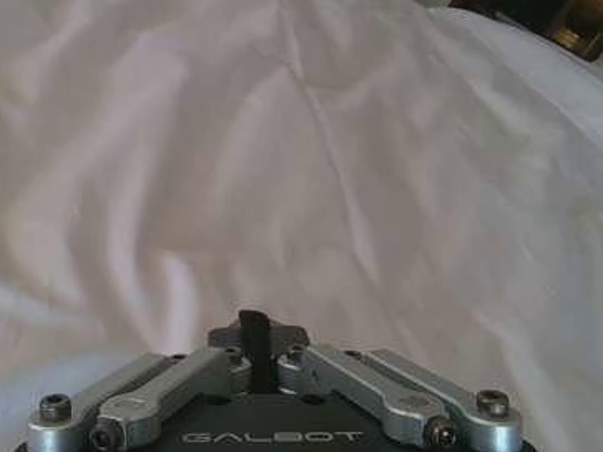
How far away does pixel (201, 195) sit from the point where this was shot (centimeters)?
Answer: Pixel (201, 195) sits about 35 cm away.
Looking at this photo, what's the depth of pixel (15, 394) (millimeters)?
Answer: It's roughly 199 mm from the lens.
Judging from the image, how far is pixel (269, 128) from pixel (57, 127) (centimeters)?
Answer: Straight line: 16 cm.
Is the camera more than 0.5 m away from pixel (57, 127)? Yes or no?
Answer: no
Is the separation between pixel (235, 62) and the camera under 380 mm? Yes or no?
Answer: no
